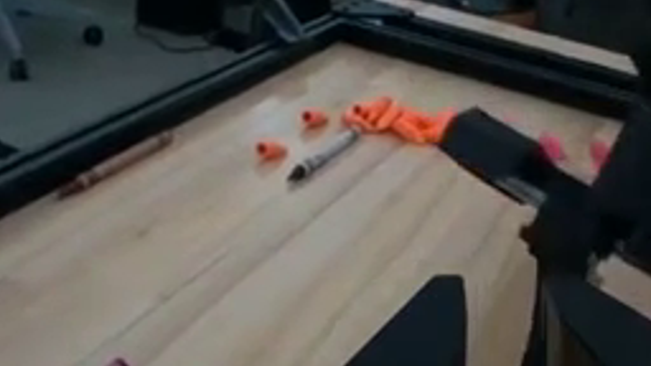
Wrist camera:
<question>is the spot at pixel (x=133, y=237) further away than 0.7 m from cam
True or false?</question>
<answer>False</answer>
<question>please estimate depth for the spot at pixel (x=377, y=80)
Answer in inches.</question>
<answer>26.9 in</answer>
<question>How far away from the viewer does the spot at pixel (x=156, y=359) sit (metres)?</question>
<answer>0.368 m</answer>
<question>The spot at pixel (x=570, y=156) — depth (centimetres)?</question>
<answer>58.8 cm</answer>
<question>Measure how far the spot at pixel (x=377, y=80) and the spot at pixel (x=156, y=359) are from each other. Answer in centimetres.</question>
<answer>37.1 cm</answer>
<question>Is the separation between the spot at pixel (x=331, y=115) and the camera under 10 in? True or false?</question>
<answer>False</answer>
